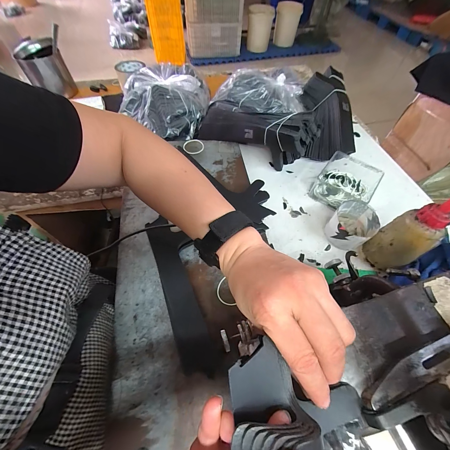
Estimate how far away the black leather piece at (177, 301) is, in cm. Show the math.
Edge pixels: (166, 227), (204, 374)
True size ≈ 22.1 cm
Size in pixels = √((204 - 166)² + (374 - 227)²) = 152 px
Focal length ≈ 220 px
Depth = focal length · true size / size in pixels = 220 · 22.1 / 152 = 32.0 cm
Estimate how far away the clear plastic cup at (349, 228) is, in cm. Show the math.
Edge pixels: (331, 245), (370, 206)
True size ≈ 9.4 cm
Size in pixels = √((370 - 331)² + (245 - 206)²) = 55 px
Depth = focal length · true size / size in pixels = 220 · 9.4 / 55 = 37.6 cm
